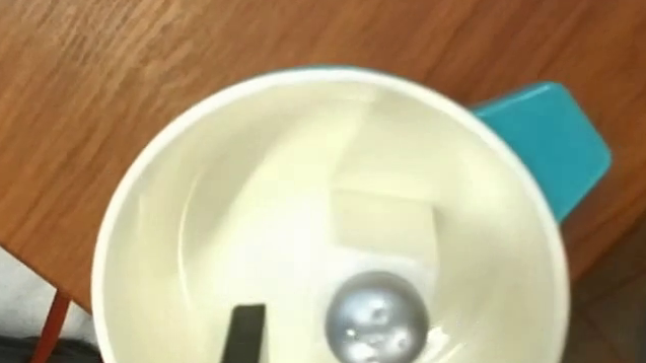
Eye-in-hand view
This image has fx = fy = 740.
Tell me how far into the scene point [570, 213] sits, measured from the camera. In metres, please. 0.241 m
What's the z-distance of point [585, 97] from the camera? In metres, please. 0.234 m
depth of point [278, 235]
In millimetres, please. 235 mm
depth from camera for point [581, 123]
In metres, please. 0.224 m
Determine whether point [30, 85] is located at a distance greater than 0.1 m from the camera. yes
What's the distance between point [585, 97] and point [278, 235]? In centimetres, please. 10.5 cm
